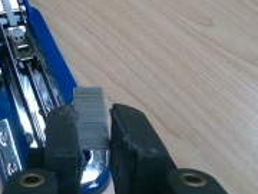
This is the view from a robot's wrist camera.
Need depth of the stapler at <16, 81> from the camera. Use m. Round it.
~0.16 m
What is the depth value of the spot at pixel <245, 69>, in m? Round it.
~0.24 m
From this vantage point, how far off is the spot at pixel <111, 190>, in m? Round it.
~0.17 m
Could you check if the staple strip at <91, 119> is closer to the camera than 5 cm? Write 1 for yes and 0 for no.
0
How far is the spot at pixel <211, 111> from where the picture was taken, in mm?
~213 mm
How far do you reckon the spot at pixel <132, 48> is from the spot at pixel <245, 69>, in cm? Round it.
~8 cm
